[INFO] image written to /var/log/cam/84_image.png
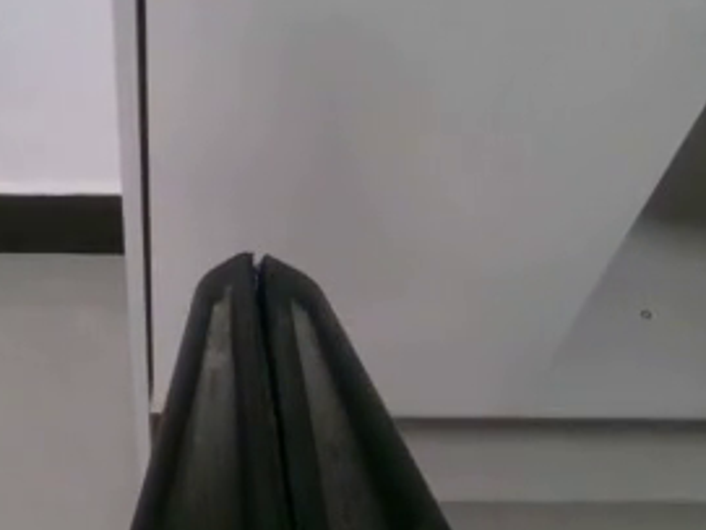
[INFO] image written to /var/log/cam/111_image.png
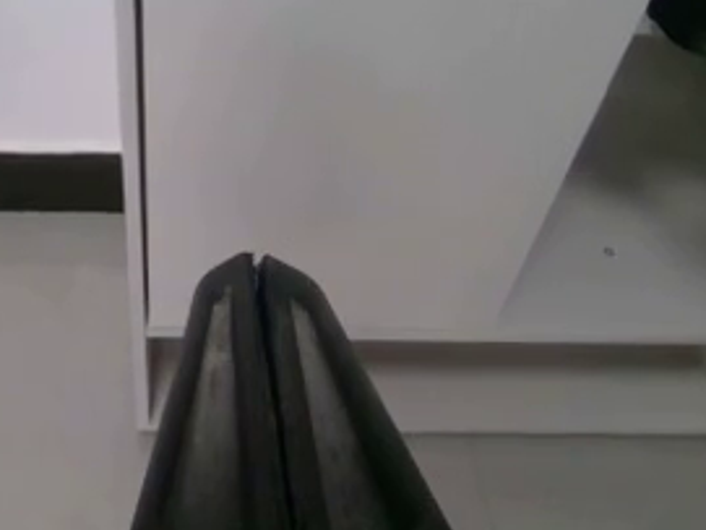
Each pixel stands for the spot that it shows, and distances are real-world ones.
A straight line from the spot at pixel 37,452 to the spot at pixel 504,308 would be 33.4 centimetres long.
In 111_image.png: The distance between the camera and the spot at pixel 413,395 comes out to 65.5 centimetres.
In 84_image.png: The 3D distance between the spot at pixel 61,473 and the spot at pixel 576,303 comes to 35.0 centimetres.
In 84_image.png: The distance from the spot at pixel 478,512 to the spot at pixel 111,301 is 31.7 centimetres.
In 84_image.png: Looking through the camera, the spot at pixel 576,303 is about 44.7 centimetres away.
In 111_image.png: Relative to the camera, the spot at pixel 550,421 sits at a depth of 67.6 centimetres.
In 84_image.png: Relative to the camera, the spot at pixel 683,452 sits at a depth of 65.7 centimetres.
